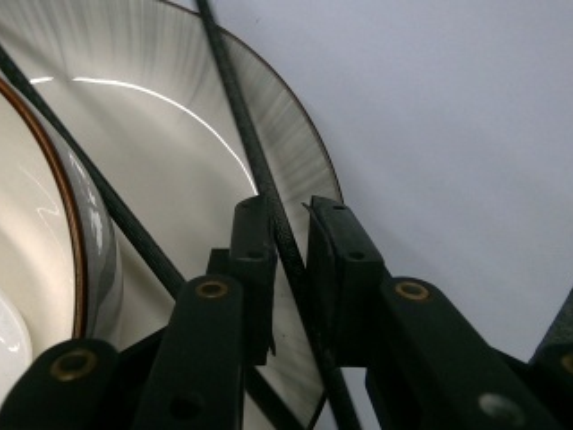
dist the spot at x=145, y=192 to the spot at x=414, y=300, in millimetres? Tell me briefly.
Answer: The spot at x=414, y=300 lies at a distance from the spot at x=145, y=192 of about 100 millimetres.
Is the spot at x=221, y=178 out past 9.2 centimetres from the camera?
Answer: yes
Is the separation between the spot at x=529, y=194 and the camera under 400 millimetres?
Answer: yes
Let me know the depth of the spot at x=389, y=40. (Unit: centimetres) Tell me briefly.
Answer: Seen from the camera, the spot at x=389, y=40 lies at a depth of 16.5 centimetres.
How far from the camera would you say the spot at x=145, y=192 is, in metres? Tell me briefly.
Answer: In this image, the depth of the spot at x=145, y=192 is roughly 0.135 metres.
